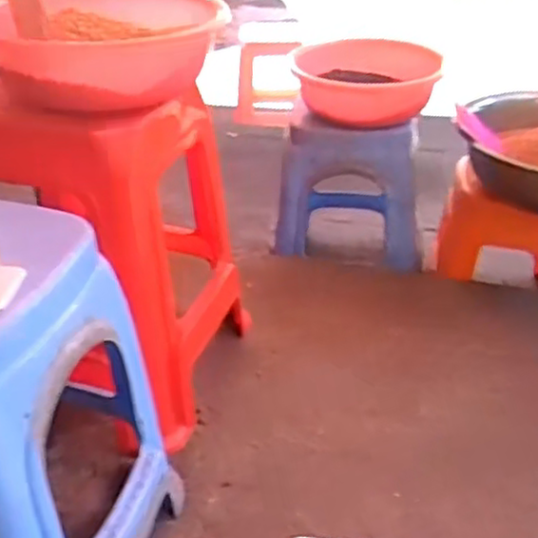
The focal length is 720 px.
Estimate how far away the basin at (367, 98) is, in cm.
158.2
